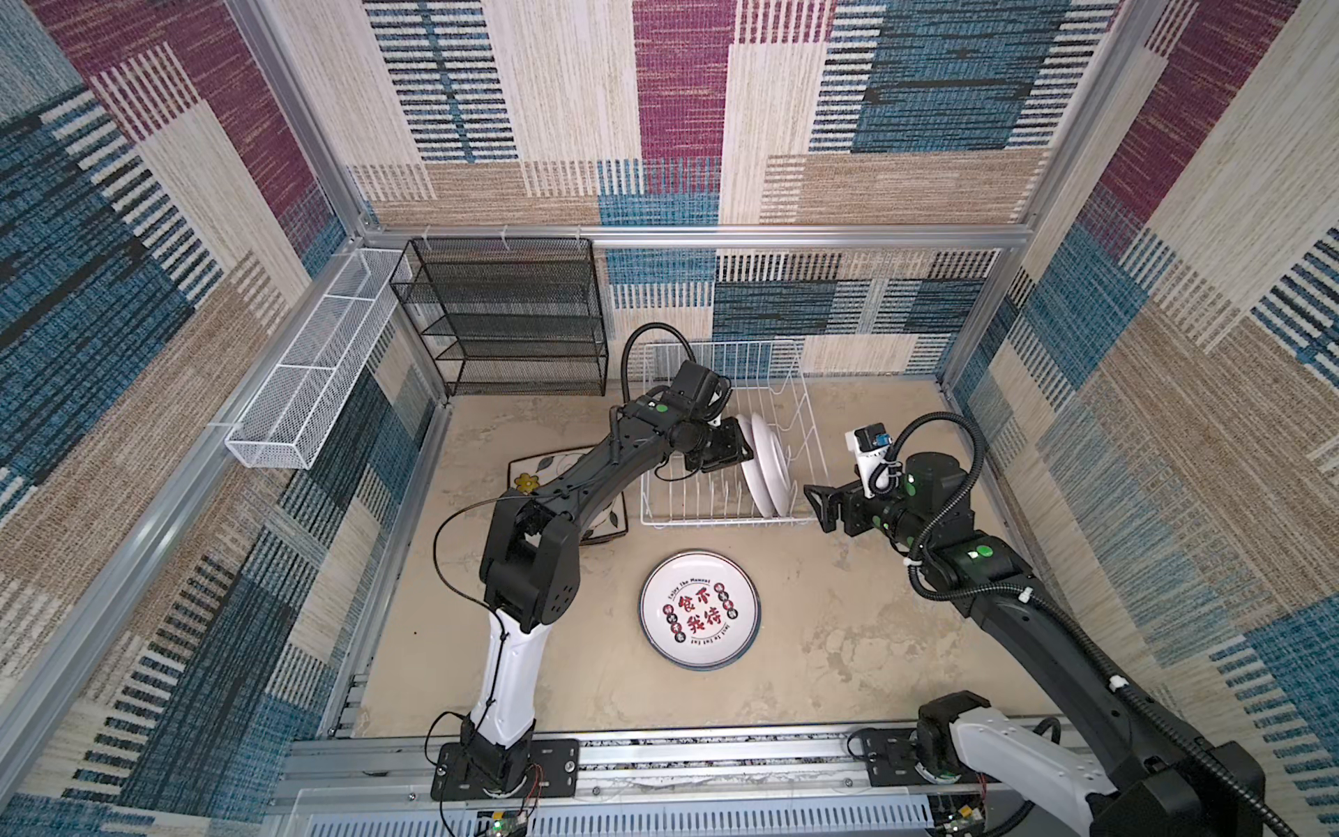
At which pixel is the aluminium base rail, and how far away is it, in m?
(785, 784), 0.741 m
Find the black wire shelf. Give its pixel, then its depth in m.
(496, 315), 1.112 m
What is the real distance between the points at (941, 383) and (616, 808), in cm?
107.6
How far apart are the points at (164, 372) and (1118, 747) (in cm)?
99.5
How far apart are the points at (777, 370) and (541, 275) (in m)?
0.57
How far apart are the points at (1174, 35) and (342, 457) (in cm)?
136.0
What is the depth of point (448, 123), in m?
0.81
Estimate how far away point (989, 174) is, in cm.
89.6
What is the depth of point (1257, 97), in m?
0.59
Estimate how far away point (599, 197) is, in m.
0.92
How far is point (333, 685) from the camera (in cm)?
87.1
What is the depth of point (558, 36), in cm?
72.8
